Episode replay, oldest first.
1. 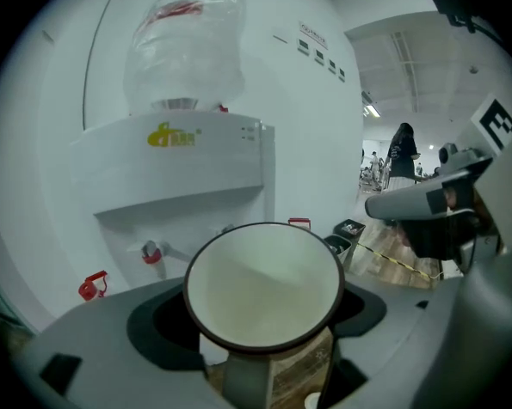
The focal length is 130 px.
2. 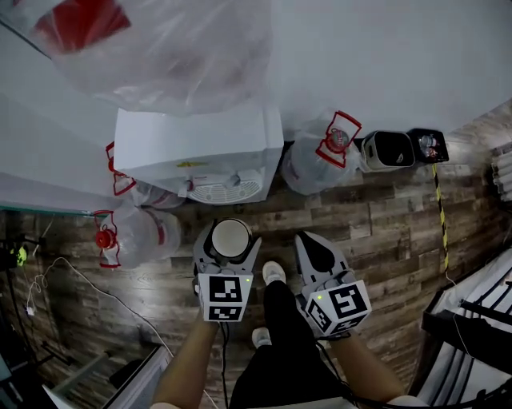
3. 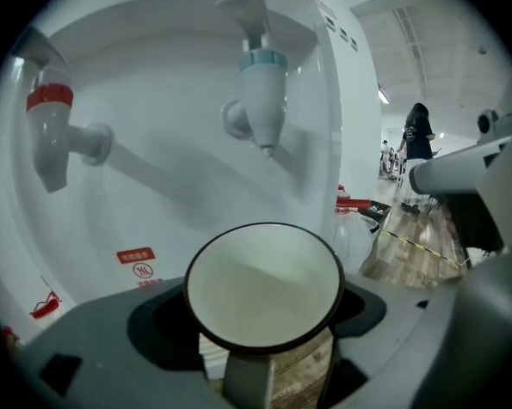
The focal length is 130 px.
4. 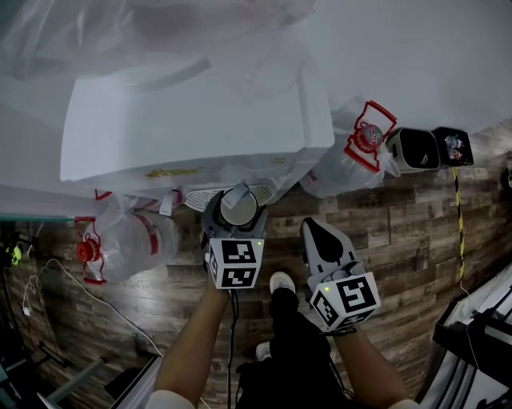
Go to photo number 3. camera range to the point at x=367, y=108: 0.553 metres
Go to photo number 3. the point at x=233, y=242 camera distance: 0.098 metres
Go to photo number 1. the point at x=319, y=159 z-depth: 0.650 metres
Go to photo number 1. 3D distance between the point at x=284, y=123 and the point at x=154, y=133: 0.519 metres
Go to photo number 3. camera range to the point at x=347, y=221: 0.331 metres
